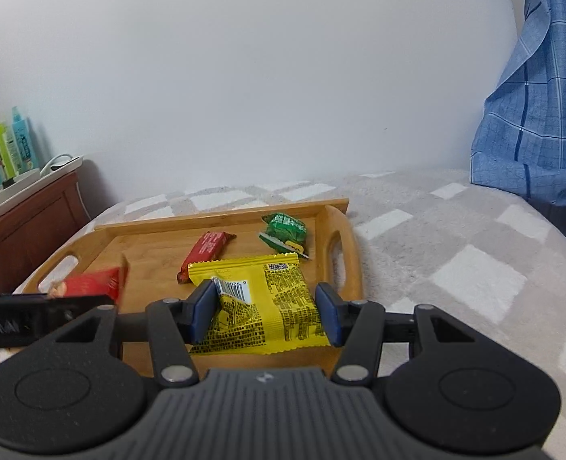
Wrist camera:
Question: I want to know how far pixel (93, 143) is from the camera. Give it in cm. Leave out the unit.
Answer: 60.9

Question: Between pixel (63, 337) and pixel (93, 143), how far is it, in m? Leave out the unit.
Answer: 0.718

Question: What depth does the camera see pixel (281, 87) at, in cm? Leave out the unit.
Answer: 51.9

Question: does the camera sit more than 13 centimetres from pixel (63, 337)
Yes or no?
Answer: No

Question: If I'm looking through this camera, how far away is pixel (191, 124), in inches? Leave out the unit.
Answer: 22.5

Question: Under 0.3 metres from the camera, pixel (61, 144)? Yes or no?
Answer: No

